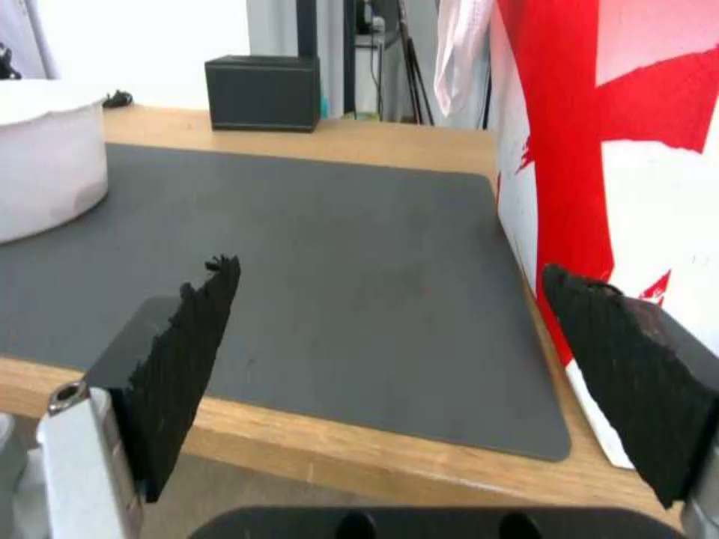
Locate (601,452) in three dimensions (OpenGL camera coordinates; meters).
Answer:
(0.149, -0.084, -0.222)

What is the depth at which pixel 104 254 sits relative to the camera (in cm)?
36.6

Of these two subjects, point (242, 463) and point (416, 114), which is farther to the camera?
point (416, 114)

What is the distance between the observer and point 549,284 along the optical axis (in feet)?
0.386

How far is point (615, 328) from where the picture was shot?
0.296 ft

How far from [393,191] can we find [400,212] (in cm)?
5.4

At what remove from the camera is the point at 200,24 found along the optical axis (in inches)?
31.79

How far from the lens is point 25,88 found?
1.561ft

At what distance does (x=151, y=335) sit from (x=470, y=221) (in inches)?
16.02

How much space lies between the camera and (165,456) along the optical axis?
8.1 cm

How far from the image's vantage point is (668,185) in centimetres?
16.1

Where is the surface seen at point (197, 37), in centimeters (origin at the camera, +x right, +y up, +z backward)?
(-36.8, 39.5, -82.0)

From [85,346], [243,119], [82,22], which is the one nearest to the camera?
[85,346]

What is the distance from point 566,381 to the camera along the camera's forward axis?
0.262 m

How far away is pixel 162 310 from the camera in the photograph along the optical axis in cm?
8.9

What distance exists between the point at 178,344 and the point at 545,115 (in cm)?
21.8

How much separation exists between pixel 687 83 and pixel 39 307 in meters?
0.441

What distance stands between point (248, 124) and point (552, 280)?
27.33 inches

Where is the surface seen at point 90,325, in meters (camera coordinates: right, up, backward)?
(-0.215, -0.033, -0.289)

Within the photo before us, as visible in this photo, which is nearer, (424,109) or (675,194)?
(675,194)

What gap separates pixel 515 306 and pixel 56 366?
1.188ft

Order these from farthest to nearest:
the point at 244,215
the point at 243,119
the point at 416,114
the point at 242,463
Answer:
the point at 416,114
the point at 243,119
the point at 244,215
the point at 242,463

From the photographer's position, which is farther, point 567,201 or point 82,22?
point 82,22
